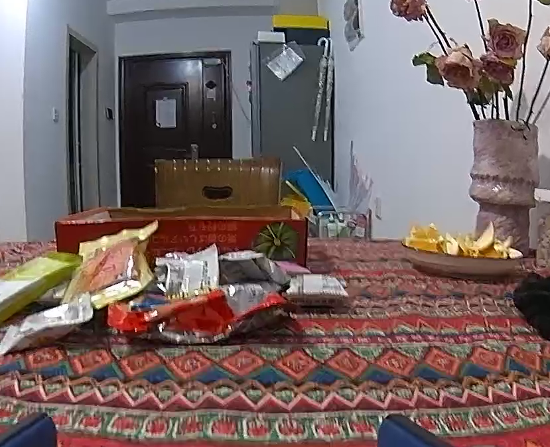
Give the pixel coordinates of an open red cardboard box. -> (x=181, y=231)
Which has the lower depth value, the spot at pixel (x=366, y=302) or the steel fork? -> Can't see any steel fork.
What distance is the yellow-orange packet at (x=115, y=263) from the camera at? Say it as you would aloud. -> Forty-four centimetres.
